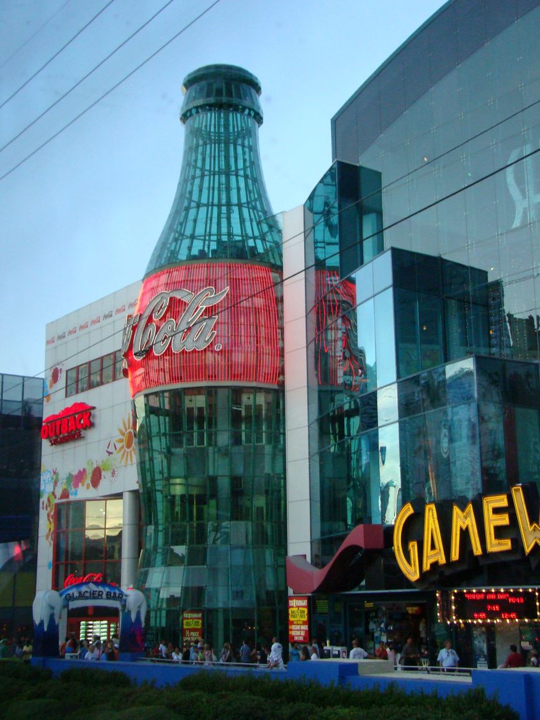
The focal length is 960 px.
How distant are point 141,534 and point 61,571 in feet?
20.9

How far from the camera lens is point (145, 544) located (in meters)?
43.1

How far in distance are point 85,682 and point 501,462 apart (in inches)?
538

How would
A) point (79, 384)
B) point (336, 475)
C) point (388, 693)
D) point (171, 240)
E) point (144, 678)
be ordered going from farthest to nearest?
point (79, 384) → point (171, 240) → point (336, 475) → point (144, 678) → point (388, 693)

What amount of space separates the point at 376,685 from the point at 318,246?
2516cm

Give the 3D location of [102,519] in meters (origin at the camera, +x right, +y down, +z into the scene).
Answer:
(-9.02, 8.62, 52.03)

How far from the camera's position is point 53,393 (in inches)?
2261

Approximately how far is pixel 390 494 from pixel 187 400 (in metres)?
12.7

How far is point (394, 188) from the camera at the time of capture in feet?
124

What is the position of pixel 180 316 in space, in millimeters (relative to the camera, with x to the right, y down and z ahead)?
(-3931, -1918, 42281)

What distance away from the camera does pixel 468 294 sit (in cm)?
3462

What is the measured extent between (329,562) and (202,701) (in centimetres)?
1792

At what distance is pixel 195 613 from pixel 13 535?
25.9 metres

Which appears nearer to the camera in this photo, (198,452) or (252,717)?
(252,717)

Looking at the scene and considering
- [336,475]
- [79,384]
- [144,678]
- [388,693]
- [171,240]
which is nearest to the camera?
[388,693]

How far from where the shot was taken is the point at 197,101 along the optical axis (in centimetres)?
4659

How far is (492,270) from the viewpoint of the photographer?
33500mm

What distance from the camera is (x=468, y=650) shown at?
2995 centimetres

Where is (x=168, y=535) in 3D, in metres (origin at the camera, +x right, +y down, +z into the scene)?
(-4.42, 7.63, 41.97)

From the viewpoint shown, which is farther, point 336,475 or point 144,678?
point 336,475

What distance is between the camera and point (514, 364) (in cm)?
3055

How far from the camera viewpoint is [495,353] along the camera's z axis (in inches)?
1331

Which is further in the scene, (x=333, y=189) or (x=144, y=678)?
(x=333, y=189)
